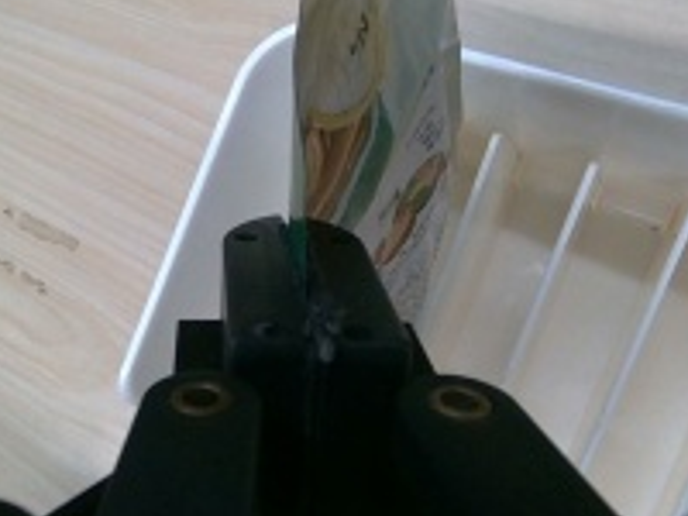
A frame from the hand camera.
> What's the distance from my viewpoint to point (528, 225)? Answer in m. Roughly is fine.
0.27m
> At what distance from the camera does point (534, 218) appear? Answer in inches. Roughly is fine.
11in
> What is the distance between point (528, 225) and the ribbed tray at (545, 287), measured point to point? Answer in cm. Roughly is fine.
2cm
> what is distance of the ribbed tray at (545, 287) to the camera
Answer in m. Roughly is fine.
0.26m
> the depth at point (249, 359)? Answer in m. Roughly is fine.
0.08m
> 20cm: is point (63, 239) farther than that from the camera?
yes
